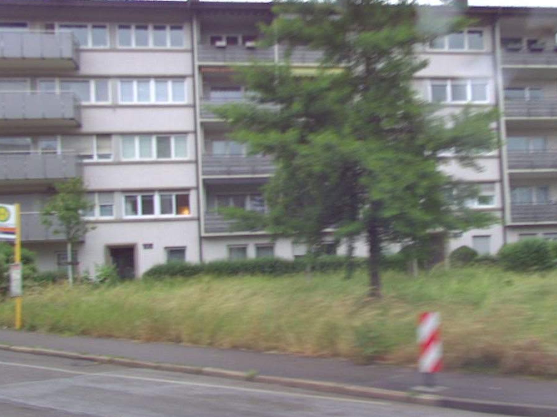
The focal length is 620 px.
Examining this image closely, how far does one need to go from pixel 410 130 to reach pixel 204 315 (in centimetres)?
634

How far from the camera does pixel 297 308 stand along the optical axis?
1168 centimetres

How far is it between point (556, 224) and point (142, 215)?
22.0 meters

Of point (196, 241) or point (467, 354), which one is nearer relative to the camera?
point (467, 354)

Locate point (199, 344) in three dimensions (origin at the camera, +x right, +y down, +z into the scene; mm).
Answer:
(-1325, 2250, 10627)

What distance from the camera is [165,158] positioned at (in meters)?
32.4

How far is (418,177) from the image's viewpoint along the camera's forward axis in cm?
1386

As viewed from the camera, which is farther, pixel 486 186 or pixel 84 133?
pixel 84 133

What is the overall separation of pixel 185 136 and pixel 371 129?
2117 cm

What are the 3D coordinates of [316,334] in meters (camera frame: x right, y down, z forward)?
(0.66, 2.14, 10.74)

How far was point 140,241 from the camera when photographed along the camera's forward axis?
3173cm

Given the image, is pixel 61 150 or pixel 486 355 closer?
pixel 486 355

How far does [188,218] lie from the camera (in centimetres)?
3201

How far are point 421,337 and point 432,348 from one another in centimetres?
36

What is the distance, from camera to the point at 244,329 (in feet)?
39.1

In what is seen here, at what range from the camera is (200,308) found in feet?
43.2

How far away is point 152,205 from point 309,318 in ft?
87.3

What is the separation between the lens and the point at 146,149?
32.8 metres

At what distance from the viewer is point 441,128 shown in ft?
45.4

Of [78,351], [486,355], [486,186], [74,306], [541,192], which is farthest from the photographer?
[541,192]

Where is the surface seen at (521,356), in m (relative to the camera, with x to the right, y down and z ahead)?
(3.37, 1.98, 8.24)

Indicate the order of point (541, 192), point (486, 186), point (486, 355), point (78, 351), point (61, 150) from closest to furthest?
point (486, 355) < point (78, 351) < point (486, 186) < point (61, 150) < point (541, 192)

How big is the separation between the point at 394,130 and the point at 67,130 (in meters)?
22.2
